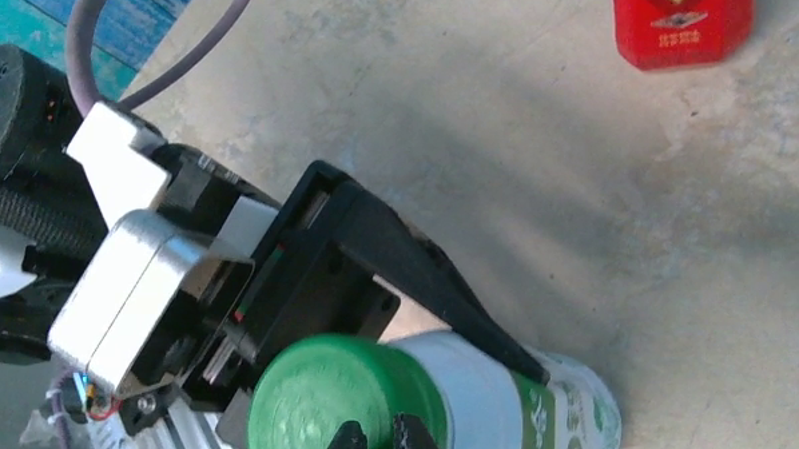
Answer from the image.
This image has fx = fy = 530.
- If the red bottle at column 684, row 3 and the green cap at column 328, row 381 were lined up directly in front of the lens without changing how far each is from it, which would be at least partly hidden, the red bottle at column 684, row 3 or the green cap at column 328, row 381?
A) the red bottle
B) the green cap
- A
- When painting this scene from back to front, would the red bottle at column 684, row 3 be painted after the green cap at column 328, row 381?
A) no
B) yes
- A
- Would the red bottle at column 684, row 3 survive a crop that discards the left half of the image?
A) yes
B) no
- A
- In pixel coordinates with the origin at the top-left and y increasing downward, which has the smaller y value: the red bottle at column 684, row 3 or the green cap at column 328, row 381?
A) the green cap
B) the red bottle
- B
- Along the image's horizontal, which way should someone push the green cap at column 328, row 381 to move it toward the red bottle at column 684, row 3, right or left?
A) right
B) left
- A
